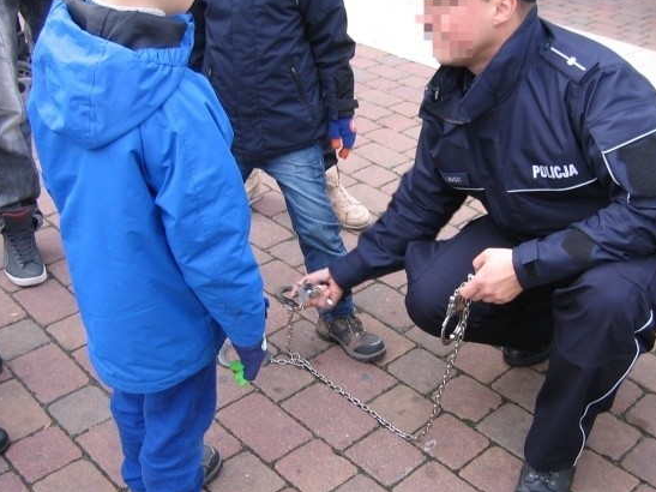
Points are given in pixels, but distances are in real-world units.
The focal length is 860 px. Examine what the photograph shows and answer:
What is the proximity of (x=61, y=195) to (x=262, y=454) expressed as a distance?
1.09 meters

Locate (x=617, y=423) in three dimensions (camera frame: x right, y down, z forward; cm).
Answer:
(93, 57, 270)

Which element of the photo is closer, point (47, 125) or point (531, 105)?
point (47, 125)

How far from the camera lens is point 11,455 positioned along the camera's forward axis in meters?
2.63

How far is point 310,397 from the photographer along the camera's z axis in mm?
2844

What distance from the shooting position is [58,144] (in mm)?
1805

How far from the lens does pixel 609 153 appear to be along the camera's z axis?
2.11 m

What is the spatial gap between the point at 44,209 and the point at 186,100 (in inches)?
97.2

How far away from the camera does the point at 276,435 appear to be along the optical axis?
2.69m

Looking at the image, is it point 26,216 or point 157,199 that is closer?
point 157,199

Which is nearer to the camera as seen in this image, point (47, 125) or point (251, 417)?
point (47, 125)

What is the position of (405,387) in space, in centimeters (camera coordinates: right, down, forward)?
(26, 48, 289)

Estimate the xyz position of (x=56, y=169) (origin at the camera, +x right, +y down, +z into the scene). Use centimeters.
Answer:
(-56, -16, 183)

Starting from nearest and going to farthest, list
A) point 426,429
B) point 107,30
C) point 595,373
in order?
point 107,30, point 595,373, point 426,429

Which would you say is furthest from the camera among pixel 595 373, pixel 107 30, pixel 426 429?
pixel 426 429

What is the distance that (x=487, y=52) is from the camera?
2.28 metres

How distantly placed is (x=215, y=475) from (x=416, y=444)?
62cm

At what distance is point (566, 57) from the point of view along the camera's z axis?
89.3 inches

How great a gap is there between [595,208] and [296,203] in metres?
1.01

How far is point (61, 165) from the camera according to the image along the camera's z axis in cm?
182

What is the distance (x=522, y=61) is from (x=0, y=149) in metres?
2.01

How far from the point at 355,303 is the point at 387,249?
68cm

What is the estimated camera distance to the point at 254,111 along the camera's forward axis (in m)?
2.74
